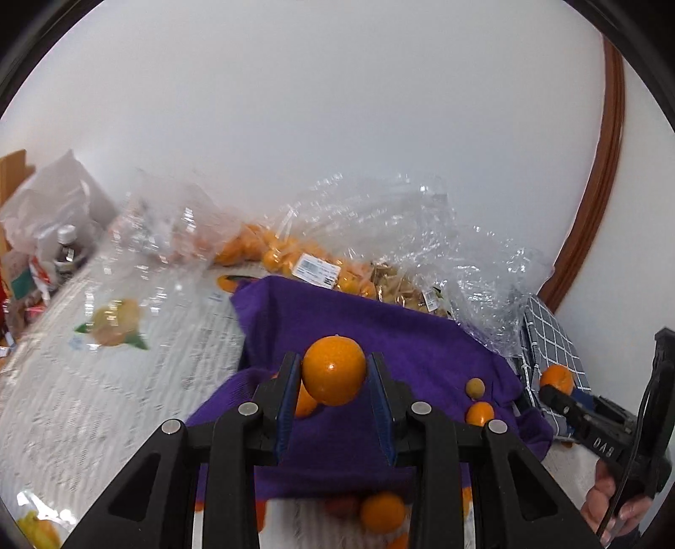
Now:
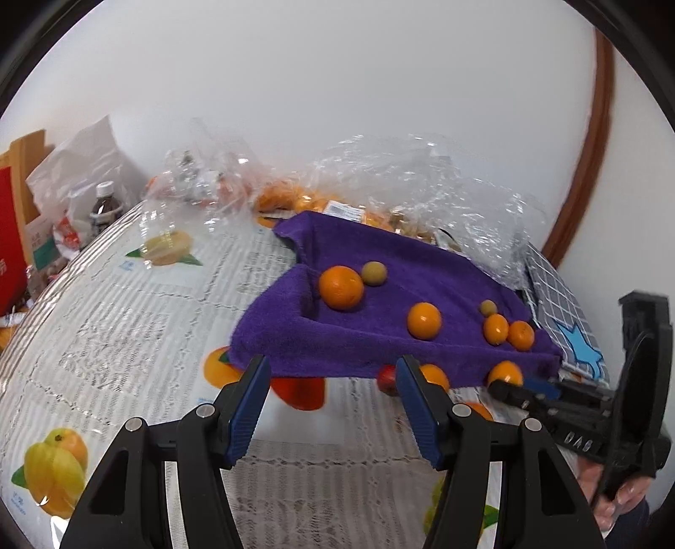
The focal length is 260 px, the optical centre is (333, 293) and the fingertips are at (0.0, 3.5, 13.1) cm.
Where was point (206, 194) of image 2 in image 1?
[160, 251]
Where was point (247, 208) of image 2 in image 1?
[205, 267]
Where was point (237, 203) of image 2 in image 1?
[194, 262]
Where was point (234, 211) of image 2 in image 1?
[190, 271]
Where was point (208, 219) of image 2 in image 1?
[162, 282]
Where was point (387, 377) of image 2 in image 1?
[337, 505]
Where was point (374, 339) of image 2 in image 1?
[324, 474]
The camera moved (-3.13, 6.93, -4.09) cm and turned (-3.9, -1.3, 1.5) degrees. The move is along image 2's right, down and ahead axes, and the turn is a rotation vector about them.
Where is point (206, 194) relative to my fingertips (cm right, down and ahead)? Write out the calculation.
Match in image 1: (160, 251)
Lens distortion: too large to triangulate
Depth by eye ~ 27.0 cm
Right of the camera ~ -15.3 cm
Down from the camera ~ -11.8 cm
From the fingertips = (right, down, depth) - fingertips = (-15.3, -11.8, 27.0) - (0.0, 3.5, 13.1) = (-15.3, -15.3, 13.9) cm
Would the fingertips close on that exact spot? no
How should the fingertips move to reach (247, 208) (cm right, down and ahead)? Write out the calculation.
Match in image 1: (205, 267)
Lens distortion: too large to triangulate
Depth by eye ~ 32.1 cm
Right of the camera ~ -11.6 cm
Down from the camera ~ -11.3 cm
From the fingertips = (right, down, depth) - fingertips = (-11.6, -11.3, 32.1) - (0.0, 3.5, 13.1) = (-11.6, -14.8, 19.0) cm
Would the fingertips close on that exact spot? no
